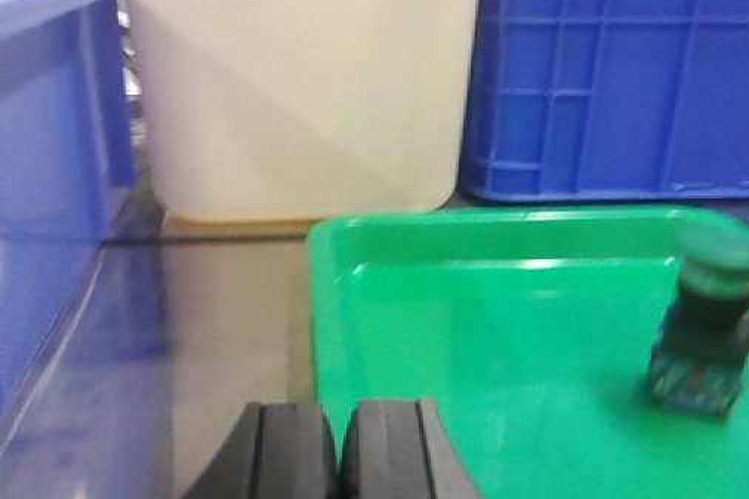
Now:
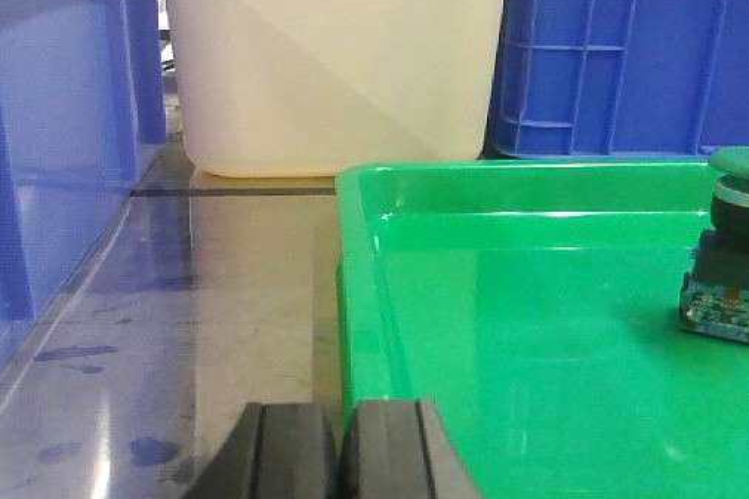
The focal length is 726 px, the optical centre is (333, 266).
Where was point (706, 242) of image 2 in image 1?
[672, 318]
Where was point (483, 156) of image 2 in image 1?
[455, 196]
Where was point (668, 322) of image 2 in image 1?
[636, 388]
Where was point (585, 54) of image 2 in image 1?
[553, 99]
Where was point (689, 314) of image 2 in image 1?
[656, 388]
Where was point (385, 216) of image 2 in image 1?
[357, 271]
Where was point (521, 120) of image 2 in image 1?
[492, 161]
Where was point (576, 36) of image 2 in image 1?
[544, 81]
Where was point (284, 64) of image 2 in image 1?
[256, 114]
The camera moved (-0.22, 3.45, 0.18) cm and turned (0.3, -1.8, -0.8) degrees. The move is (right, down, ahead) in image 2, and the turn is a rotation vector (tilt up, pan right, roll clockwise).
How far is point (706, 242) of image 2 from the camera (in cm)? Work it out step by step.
Match in image 1: (672, 318)
Lens distortion: small
With the camera's turn undone = (672, 318) rotated by (-0.3, 1.8, 0.8) degrees = (700, 328)
Shift in y = 328 - 242 = 86 px
Pixels from centre = 328 - 266 = 62 px
Depth = (focal length * move down - pixels from centre * move ahead) / shift = (726 * 3.45 - 62 * 0.18) / 86 = (2504.7 - 11.16) / 86 = 2493.54 / 86 = 29.0 cm
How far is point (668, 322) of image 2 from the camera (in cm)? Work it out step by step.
Match in image 1: (636, 388)
Lens distortion: small
With the camera's turn undone = (636, 388) rotated by (-0.3, 1.8, 0.8) degrees = (662, 398)
Shift in y = 398 - 322 = 76 px
Pixels from centre = 398 - 266 = 132 px
Depth = (focal length * move down - pixels from centre * move ahead) / shift = (726 * 3.45 - 132 * 0.18) / 76 = (2504.7 - 23.76) / 76 = 2480.94 / 76 = 32.6 cm
